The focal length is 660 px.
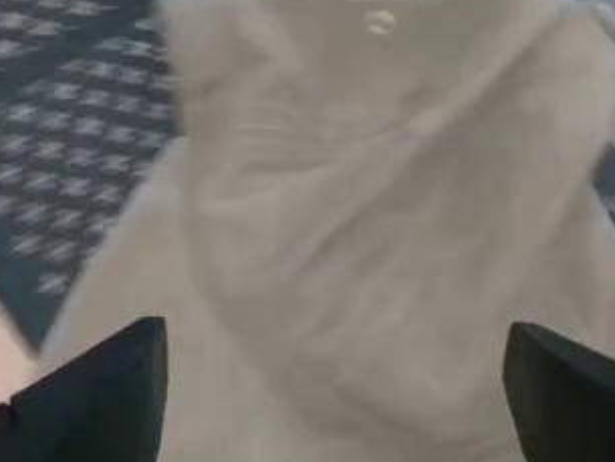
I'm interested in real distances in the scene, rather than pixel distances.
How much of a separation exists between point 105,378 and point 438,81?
7.65 inches

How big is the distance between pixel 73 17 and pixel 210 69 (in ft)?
0.193

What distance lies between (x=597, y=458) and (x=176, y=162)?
0.177m

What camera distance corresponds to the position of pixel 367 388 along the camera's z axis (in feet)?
0.734

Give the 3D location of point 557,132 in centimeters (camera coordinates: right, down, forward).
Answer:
(9.2, -3.6, 24.5)

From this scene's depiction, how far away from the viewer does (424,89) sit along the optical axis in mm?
246

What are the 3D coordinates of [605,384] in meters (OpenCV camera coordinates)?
(0.037, 0.019, 0.082)

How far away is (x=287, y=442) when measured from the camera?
8.60 inches

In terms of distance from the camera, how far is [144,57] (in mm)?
246

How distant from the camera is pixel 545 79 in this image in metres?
0.248

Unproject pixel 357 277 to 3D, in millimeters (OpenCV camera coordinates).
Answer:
(17, 16, 231)

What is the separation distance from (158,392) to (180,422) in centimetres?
12.0

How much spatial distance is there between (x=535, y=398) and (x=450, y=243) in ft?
0.460

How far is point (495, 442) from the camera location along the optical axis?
23.4 centimetres

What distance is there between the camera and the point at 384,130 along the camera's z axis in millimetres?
241

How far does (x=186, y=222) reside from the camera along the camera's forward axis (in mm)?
224

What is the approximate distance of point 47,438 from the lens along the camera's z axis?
0.221 feet

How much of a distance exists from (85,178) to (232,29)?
7.4 cm
